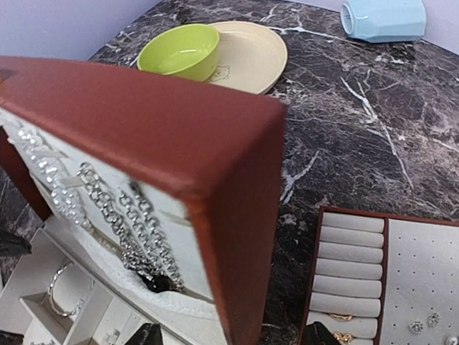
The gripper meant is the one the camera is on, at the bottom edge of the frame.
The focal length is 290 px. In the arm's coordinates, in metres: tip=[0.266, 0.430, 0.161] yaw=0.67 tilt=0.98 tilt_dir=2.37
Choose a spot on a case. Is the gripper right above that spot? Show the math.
Case: pixel (192, 148)
Going straight down, the gripper lands at: (236, 338)
Error right in the image ≈ 0.007 m, ignoring height (the point only appears left of the landing spot because of the viewpoint)
Error up in the image ≈ 0.026 m
Image right, in the arm's axes = (cos(yaw), sin(yaw)) = (cos(0.67), sin(0.67)) = (0.784, 0.621)
Image up, in the arm's axes = (-sin(yaw), cos(yaw)) = (-0.621, 0.784)
Move = error right × image right + error up × image up = 0.007 × (0.784, 0.621) + 0.026 × (-0.621, 0.784) = (-0.011, 0.025) m
Target = tip + move = (0.266, 0.430) + (-0.011, 0.025) = (0.255, 0.455) m
Distance to move = √((-0.011)² + 0.025²) = 0.027 m
Lined up (within 0.02 m)? 0.027 ≥ 0.02, so no
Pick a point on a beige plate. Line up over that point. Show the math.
Beige plate: pixel (252, 51)
Going straight down, the gripper lands at: (236, 338)
Error right in the image ≈ 0.006 m
Error up in the image ≈ 0.357 m
Image right, in the arm's axes = (cos(yaw), sin(yaw)) = (cos(0.67), sin(0.67)) = (0.784, 0.621)
Image up, in the arm's axes = (-sin(yaw), cos(yaw)) = (-0.621, 0.784)
Move = error right × image right + error up × image up = 0.006 × (0.784, 0.621) + 0.357 × (-0.621, 0.784) = (-0.217, 0.284) m
Target = tip + move = (0.266, 0.430) + (-0.217, 0.284) = (0.049, 0.714) m
Distance to move = √((-0.217)² + 0.284²) = 0.357 m
Lined up before the move (within 0.02 m)? 0.357 ≥ 0.02, so no
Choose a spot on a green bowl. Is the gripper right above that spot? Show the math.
Green bowl: pixel (184, 51)
Going straight down, the gripper lands at: (236, 338)
Error right in the image ≈ -0.092 m
Error up in the image ≈ 0.367 m
Image right, in the arm's axes = (cos(yaw), sin(yaw)) = (cos(0.67), sin(0.67)) = (0.784, 0.621)
Image up, in the arm's axes = (-sin(yaw), cos(yaw)) = (-0.621, 0.784)
Move = error right × image right + error up × image up = -0.092 × (0.784, 0.621) + 0.367 × (-0.621, 0.784) = (-0.300, 0.231) m
Target = tip + move = (0.266, 0.430) + (-0.300, 0.231) = (-0.034, 0.661) m
Distance to move = √((-0.300)² + 0.231²) = 0.379 m
Lined up (within 0.02 m)? 0.379 ≥ 0.02, so no
